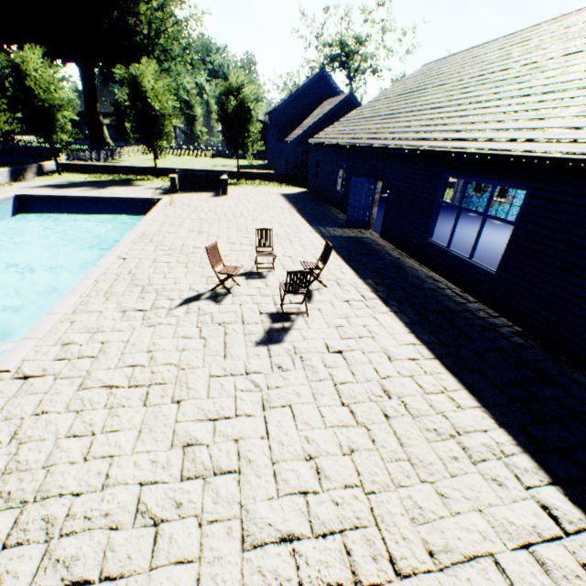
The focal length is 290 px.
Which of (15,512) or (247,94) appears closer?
(15,512)

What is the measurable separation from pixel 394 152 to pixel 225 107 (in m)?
18.4

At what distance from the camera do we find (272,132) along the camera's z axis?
40625 millimetres

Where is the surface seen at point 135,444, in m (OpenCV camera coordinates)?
(-1.94, 1.86, 3.59)

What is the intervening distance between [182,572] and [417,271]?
892 centimetres

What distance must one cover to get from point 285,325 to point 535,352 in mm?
4994

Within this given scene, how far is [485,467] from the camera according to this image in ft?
11.8

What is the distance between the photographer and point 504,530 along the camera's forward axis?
9.88ft

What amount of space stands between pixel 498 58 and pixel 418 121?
3484 millimetres

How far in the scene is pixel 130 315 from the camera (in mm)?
6098

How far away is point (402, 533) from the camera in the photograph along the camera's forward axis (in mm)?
2936

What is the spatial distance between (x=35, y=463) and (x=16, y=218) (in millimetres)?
18233

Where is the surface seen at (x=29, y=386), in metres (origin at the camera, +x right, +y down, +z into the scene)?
(-3.85, 1.37, 4.28)

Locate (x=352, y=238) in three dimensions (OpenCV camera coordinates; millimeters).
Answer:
(2455, -2265, 12180)

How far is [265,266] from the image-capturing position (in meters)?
8.89

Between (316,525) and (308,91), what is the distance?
41.8 meters

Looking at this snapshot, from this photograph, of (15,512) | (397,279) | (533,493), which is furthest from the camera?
(397,279)

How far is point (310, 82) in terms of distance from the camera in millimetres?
34844

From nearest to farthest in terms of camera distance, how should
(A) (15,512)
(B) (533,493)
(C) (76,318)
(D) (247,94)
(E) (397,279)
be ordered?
1. (A) (15,512)
2. (B) (533,493)
3. (C) (76,318)
4. (E) (397,279)
5. (D) (247,94)

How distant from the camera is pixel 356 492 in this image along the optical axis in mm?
3258

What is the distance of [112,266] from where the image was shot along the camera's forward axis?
8195 millimetres

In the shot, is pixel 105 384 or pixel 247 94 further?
pixel 247 94

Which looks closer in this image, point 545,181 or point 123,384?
point 123,384
